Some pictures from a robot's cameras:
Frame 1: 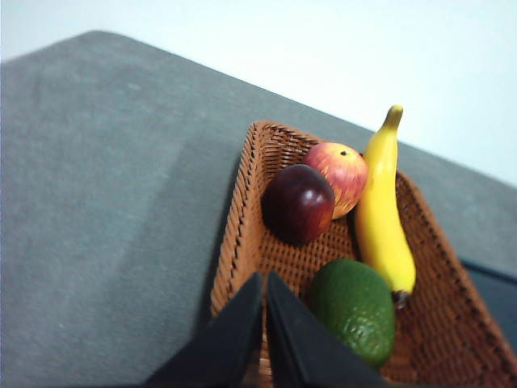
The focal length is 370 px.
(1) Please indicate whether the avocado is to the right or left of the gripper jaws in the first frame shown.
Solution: right
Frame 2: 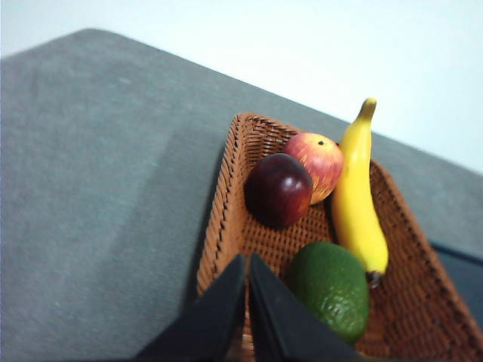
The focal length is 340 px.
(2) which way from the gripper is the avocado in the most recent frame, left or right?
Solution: right
